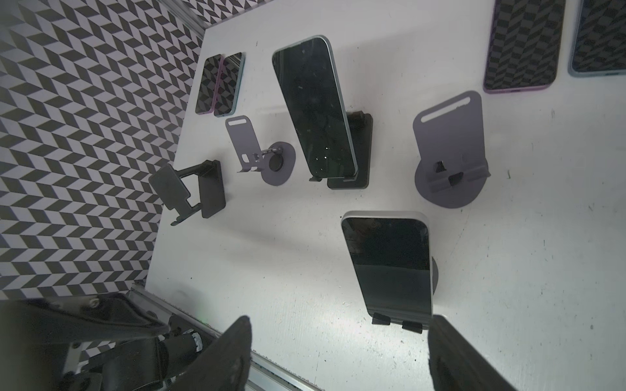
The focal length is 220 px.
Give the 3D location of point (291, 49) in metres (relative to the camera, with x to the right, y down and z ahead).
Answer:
(-0.042, -0.149, 0.222)

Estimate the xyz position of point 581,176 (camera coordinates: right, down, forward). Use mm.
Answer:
(264, -30, 231)

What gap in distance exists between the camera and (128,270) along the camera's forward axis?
578mm

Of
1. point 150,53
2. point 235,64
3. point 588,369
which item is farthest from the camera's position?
point 150,53

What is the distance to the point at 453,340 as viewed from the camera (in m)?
0.075

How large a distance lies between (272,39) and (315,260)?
0.480 m

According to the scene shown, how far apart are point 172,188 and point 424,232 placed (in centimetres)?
45.6

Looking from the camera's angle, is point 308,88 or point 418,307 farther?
point 308,88

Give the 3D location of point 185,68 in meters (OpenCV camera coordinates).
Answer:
(-0.454, -0.393, 0.665)

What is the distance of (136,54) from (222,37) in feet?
0.708

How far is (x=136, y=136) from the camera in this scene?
57.3 cm

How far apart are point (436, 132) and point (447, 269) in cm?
16.1

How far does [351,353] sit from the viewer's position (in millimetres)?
313

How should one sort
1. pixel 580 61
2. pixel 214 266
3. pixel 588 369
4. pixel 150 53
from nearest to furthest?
pixel 588 369, pixel 580 61, pixel 214 266, pixel 150 53

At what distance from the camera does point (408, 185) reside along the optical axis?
0.311 m

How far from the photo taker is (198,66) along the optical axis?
62.8 centimetres

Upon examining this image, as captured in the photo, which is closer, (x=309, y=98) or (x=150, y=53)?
(x=309, y=98)

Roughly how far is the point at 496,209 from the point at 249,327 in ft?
0.947

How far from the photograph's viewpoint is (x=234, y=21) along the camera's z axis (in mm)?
591

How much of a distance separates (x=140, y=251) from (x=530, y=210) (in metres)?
0.841

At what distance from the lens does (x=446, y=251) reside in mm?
278

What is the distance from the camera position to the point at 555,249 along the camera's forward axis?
0.761 ft

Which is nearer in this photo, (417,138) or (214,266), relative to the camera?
(417,138)
